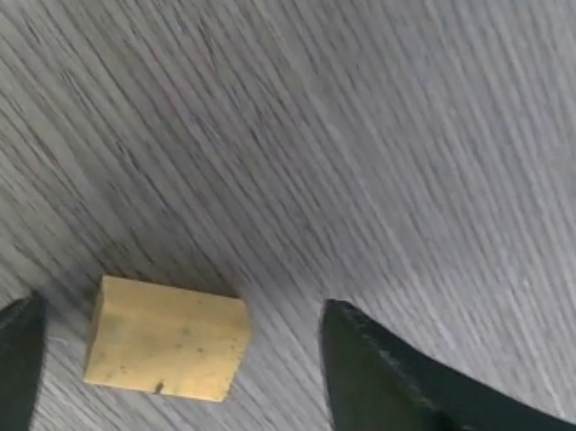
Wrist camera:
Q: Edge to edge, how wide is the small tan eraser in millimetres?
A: 23
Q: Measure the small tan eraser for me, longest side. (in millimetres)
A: 33
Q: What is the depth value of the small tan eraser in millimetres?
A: 143
